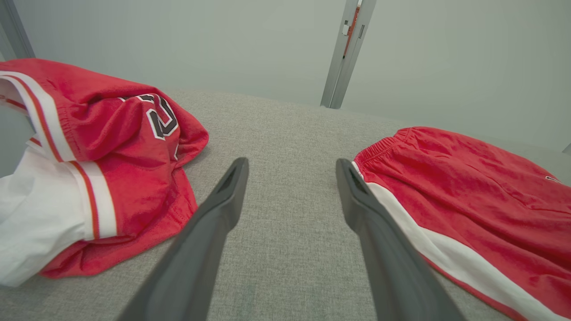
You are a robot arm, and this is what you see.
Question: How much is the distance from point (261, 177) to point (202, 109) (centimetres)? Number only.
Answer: 18.0

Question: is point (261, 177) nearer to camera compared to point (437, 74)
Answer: yes

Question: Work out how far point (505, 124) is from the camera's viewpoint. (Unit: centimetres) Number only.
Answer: 75.6

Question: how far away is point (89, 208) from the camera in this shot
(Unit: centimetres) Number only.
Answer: 14.9

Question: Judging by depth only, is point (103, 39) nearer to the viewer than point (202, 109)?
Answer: no

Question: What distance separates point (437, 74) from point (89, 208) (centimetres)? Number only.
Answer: 86.1

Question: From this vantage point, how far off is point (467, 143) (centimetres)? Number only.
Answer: 29.0

